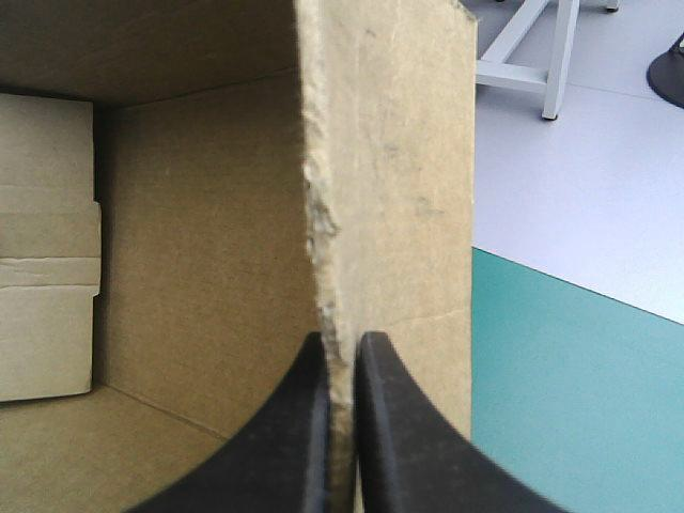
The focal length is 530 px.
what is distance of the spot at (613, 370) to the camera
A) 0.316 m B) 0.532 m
B
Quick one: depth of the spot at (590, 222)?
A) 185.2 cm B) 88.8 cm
A
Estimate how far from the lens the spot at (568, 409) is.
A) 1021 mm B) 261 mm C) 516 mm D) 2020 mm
C
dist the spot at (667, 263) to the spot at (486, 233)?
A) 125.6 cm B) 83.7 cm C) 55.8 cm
C
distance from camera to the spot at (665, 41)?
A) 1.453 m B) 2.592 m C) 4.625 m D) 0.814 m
B
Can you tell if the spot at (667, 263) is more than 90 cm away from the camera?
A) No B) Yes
B
